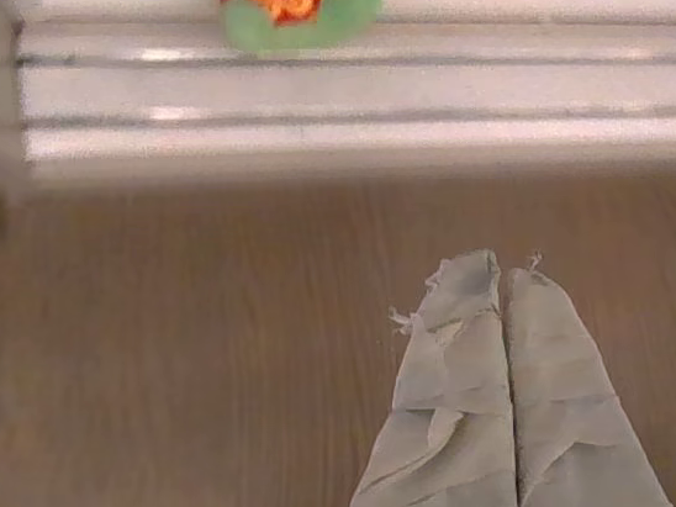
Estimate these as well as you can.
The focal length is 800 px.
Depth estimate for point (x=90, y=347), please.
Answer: The depth is 587mm.
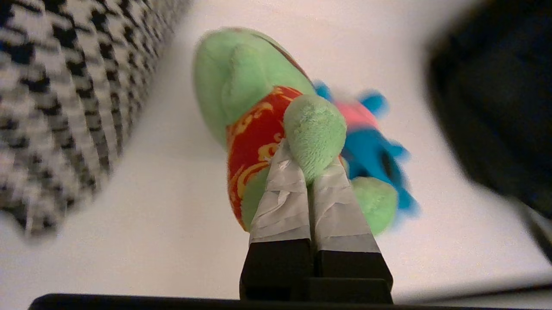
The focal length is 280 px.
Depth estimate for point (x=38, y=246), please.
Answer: The depth is 218mm.
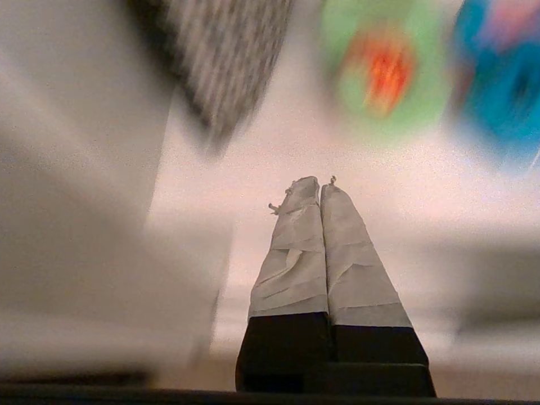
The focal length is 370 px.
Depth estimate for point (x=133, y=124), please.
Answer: The depth is 293mm.
